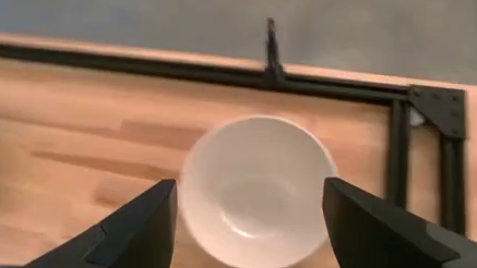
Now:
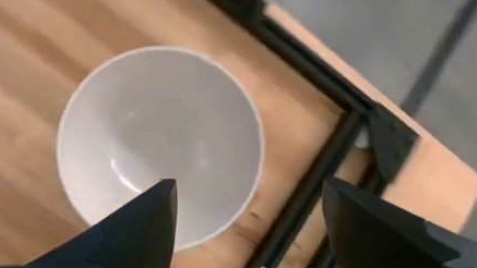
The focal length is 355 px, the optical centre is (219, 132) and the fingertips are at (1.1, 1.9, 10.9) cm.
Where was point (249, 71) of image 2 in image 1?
[300, 117]
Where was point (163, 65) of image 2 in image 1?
[231, 139]
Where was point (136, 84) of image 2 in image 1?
[219, 163]
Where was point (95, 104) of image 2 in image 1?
[196, 188]
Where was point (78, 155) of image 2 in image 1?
[203, 227]
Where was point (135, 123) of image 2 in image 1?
[231, 191]
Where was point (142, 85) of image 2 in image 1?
[223, 162]
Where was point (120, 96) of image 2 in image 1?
[212, 176]
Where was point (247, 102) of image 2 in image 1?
[306, 135]
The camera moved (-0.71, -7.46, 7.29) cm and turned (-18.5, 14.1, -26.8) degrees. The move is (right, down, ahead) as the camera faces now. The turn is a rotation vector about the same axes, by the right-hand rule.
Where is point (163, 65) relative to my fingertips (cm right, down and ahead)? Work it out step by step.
Same point in image 1: (231, 139)
Lens distortion: small
Without the rotation = (231, 139) rotated by (18.5, -14.1, 26.8) degrees = (167, 7)
Parallax in y = 7 − 65 = -58 px
Pixels from centre = 7 − 132 = -125 px
Depth = (focal length × move down − pixels from centre × move ahead) / parallax = (355 × (-7.46) − (-125) × 7.29) / (-58) = (-2648.3 − (-911.25)) / (-58) = -1737.05 / (-58) = 29.9 cm
Right of the camera = (x − centre x) × depth / focal length = (163 − 219) × 29.9 / 355 = -4.7 cm
Down from the camera = (y − centre y) × depth / focal length = (65 − 132) × 29.9 / 355 = -5.6 cm
Offset = (right, down, depth) − fingertips = (-4.7, -5.6, 29.9) − (1.1, 1.9, 10.9) = (-5.8, -7.5, 19.0) cm
Would closing now pinch that exact spot? no
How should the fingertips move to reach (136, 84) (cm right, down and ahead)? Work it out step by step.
Same point in image 1: (219, 163)
Lens distortion: small
Without the rotation = (219, 163) rotated by (18.5, -14.1, 26.8) degrees = (144, 25)
Parallax in y = 25 − 84 = -59 px
Pixels from centre = 25 − 132 = -107 px
Depth = (focal length × move down − pixels from centre × move ahead) / parallax = (355 × (-7.46) − (-107) × 7.29) / (-59) = (-2648.3 − (-780.03)) / (-59) = -1868.27 / (-59) = 31.7 cm
Right of the camera = (x − centre x) × depth / focal length = (136 − 219) × 31.7 / 355 = -7.4 cm
Down from the camera = (y − centre y) × depth / focal length = (84 − 132) × 31.7 / 355 = -4.3 cm
Offset = (right, down, depth) − fingertips = (-7.4, -4.3, 31.7) − (1.1, 1.9, 10.9) = (-8.5, -6.2, 20.8) cm
Would closing now pinch that exact spot? no
